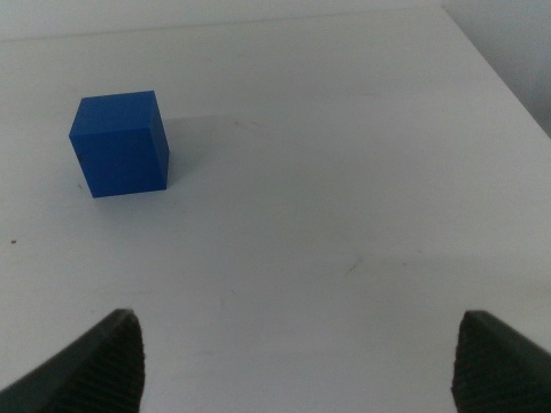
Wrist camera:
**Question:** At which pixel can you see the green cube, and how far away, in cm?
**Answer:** not in the image

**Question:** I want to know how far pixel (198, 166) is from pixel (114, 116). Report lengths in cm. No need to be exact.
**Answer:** 7 cm

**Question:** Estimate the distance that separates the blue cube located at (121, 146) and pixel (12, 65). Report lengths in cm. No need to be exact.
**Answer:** 29 cm

